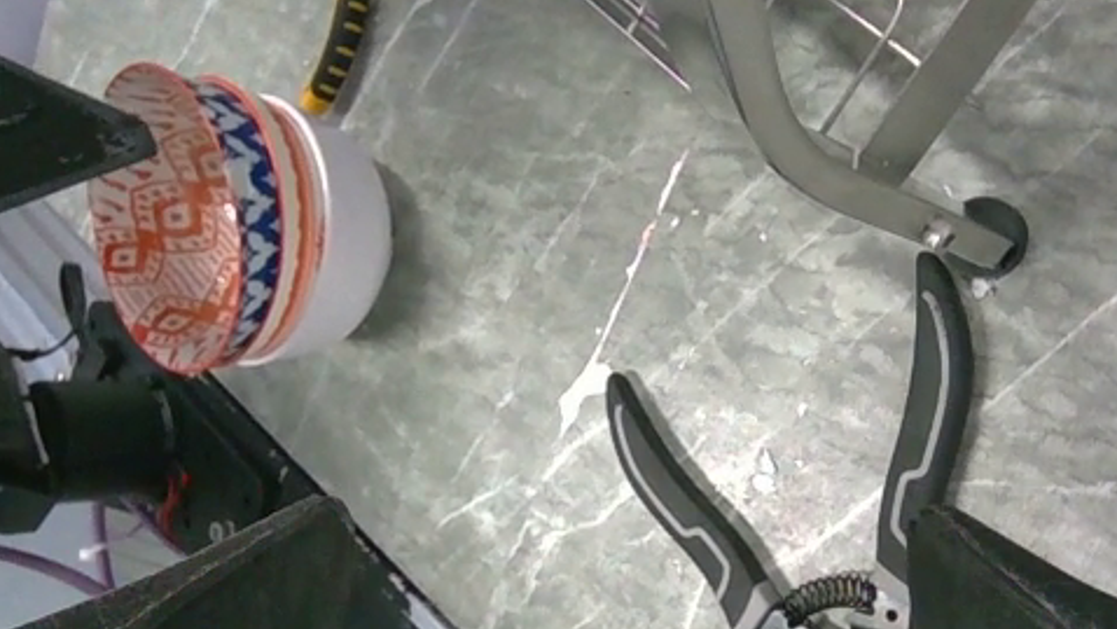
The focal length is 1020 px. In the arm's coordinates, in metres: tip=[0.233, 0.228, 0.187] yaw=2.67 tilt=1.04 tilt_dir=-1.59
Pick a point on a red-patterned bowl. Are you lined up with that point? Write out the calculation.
Red-patterned bowl: pixel (164, 202)
Going straight down, the gripper lands at: (1018, 469)
Error right in the picture ≈ -0.292 m
Error up in the picture ≈ 0.098 m
Picture right, in the arm's axes = (cos(yaw), sin(yaw)) = (cos(2.67), sin(2.67)) = (-0.891, 0.454)
Picture up, in the arm's axes = (-sin(yaw), cos(yaw)) = (-0.454, -0.891)
Move = error right × picture right + error up × picture up = -0.292 × (-0.891, 0.454) + 0.098 × (-0.454, -0.891) = (0.216, -0.220) m
Goal = tip + move = (0.233, 0.228) + (0.216, -0.220) = (0.449, 0.008) m
Distance to move = √(0.216² + (-0.220)²) = 0.308 m
Lined up (within 0.02 m)? 0.308 ≥ 0.02, so no
